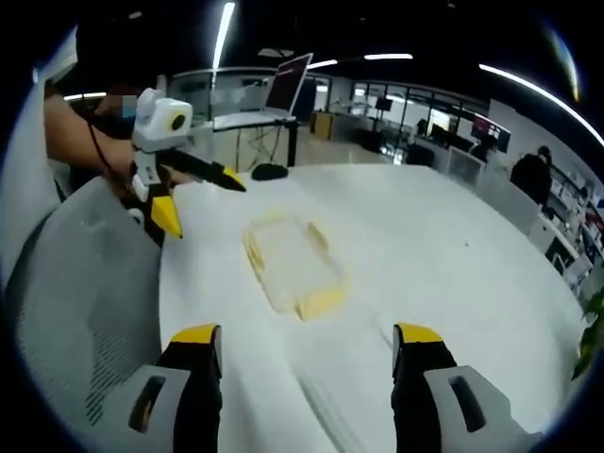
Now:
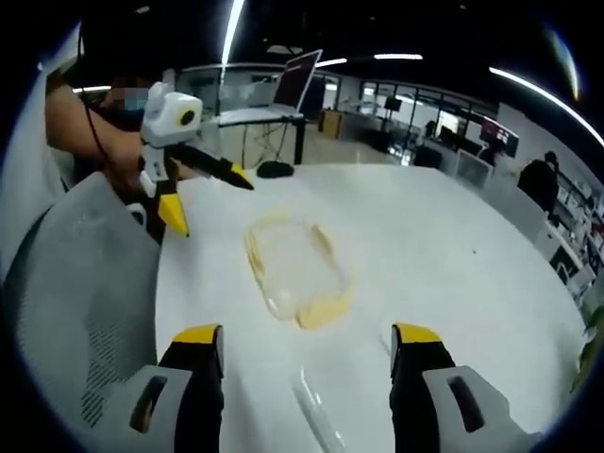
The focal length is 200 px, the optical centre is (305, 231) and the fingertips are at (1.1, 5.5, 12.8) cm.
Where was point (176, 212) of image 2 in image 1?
[170, 214]
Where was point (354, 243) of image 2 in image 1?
[349, 239]
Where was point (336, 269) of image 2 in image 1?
[332, 264]
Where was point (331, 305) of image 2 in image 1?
[329, 297]
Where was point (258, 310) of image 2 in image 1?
[258, 302]
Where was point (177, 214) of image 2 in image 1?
[171, 216]
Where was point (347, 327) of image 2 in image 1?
[345, 318]
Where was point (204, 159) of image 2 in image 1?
[196, 164]
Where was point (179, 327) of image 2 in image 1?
[178, 327]
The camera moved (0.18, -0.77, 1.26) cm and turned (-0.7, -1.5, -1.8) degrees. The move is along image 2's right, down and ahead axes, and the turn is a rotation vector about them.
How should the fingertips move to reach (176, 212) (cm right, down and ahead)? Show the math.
In image 1: (170, 214)
Lens distortion: too large to triangulate
Depth by eye ~ 17.3 cm
Right of the camera ~ -13.3 cm
Down from the camera ~ -1.9 cm
From the fingertips = (right, down, depth) - fingertips = (-13.3, -1.9, 17.3) - (1.1, 5.5, 12.8) = (-14.4, -7.4, 4.5) cm
Would closing now pinch that exact spot? no
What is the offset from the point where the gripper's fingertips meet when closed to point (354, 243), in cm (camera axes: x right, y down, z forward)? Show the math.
In image 1: (349, 239)
Lens distortion: small
Without the rotation = (349, 239) rotated by (0.7, 1.5, 1.8) degrees = (354, 238)
Disparity in y = 238 - 243 = -5 px, too small to triangulate
Depth by eye ~ 32.9 cm
Right of the camera ~ 8.2 cm
Down from the camera ~ 1.9 cm
From the fingertips = (right, down, depth) - fingertips = (8.2, 1.9, 32.9) - (1.1, 5.5, 12.8) = (7.1, -3.6, 20.1) cm
Would closing now pinch that exact spot? no
